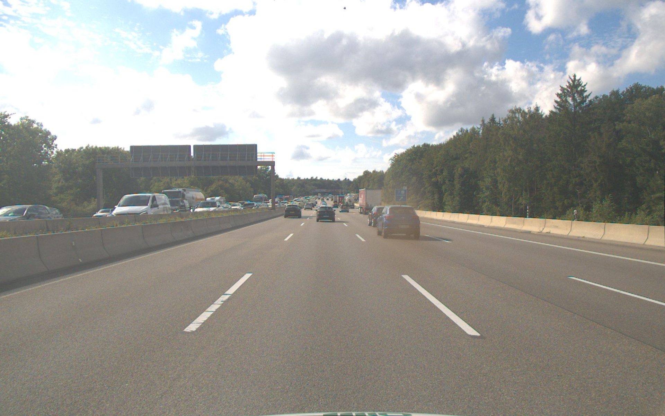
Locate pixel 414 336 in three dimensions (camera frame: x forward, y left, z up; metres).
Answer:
(6.70, -0.92, -1.51)

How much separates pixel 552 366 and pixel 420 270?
8.11 metres

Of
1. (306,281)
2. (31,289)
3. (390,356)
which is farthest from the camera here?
(306,281)

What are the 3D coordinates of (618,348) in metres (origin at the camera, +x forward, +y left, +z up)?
(6.14, -3.08, -1.50)

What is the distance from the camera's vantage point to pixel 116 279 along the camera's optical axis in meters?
11.4

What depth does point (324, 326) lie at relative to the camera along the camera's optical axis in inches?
282

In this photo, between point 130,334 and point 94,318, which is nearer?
point 130,334

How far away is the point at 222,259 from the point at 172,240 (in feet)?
22.5

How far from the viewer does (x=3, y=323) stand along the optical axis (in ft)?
23.3

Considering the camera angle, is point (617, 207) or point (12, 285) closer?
point (12, 285)

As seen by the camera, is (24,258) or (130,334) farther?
(24,258)

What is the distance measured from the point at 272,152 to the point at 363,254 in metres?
61.9

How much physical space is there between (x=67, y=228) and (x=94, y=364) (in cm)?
1187

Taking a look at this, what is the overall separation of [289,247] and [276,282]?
899cm

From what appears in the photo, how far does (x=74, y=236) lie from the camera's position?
1372cm

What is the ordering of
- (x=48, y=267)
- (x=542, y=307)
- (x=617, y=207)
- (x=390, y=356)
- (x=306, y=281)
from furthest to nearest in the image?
(x=617, y=207)
(x=48, y=267)
(x=306, y=281)
(x=542, y=307)
(x=390, y=356)

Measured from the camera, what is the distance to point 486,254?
17944 millimetres

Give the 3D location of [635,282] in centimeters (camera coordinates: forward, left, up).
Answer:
(1151, -612, -153)

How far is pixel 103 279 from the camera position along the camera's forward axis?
11.6 meters

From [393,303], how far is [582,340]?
10.2ft

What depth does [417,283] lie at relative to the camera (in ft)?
36.9

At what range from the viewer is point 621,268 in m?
14.1

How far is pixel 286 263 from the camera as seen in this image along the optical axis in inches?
574
